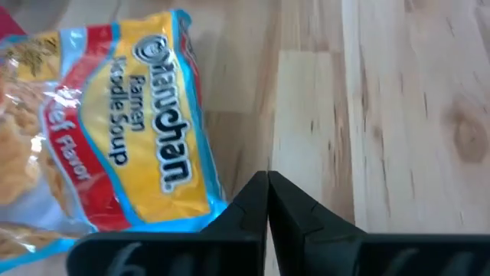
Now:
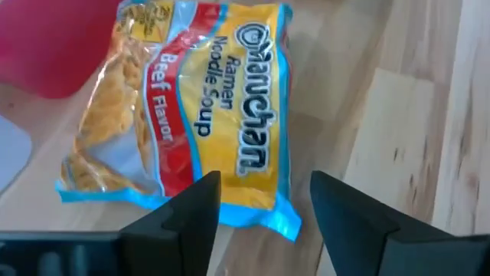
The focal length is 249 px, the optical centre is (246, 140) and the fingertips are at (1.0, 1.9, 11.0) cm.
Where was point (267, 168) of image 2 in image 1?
[192, 177]
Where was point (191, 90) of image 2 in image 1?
[97, 122]
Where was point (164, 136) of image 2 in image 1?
[80, 177]
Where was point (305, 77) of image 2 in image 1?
[217, 75]
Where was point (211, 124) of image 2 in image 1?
[126, 150]
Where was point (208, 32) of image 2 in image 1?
[105, 56]
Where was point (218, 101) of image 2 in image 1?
[129, 125]
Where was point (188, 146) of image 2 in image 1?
[108, 179]
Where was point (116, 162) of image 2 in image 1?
[34, 218]
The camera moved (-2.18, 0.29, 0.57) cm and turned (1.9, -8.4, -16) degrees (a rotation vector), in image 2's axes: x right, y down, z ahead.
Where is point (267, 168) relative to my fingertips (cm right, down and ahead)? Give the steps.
Same point in image 1: (192, 177)
Lens distortion: small
Corrected for the turn = (192, 177) rotated by (-1.9, 8.4, 16) degrees = (220, 173)
Parallax in x = 220 - 267 = -47 px
Pixels from centre = 220 - 246 = -26 px
Depth = (focal length * move right - pixels from centre * move ahead) / parallax = (249 * (-2.18) - (-26) * 0.57) / (-47) = (-542.82 - (-14.82)) / (-47) = -528 / (-47) = 11.2 cm
Right of the camera = (x - centre x) * depth / focal length = (267 - 246) * 11.2 / 249 = 0.9 cm
Down from the camera = (y - centre y) * depth / focal length = (168 - 140) * 11.2 / 249 = 1.3 cm
Offset = (right, down, depth) - fingertips = (0.9, 1.3, 11.2) - (1.0, 1.9, 11.0) = (-0.1, -0.6, 0.2) cm
Is that point where the fingertips would close? yes
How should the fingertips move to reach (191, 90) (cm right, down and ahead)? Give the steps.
Same point in image 1: (97, 122)
Lens distortion: small
Corrected for the turn = (97, 122) rotated by (-1.9, 8.4, 16) degrees = (152, 99)
Parallax in x = 152 - 191 = -39 px
Pixels from centre = 152 - 246 = -94 px
Depth = (focal length * move right - pixels from centre * move ahead) / parallax = (249 * (-2.18) - (-94) * 0.57) / (-39) = (-542.82 - (-53.58)) / (-39) = -489.24 / (-39) = 12.5 cm
Right of the camera = (x - centre x) * depth / focal length = (191 - 246) * 12.5 / 249 = -2.8 cm
Down from the camera = (y - centre y) * depth / focal length = (90 - 140) * 12.5 / 249 = -2.5 cm
Offset = (right, down, depth) - fingertips = (-2.8, -2.5, 12.5) - (1.0, 1.9, 11.0) = (-3.8, -4.4, 1.5) cm
Is that point where the fingertips would close? no
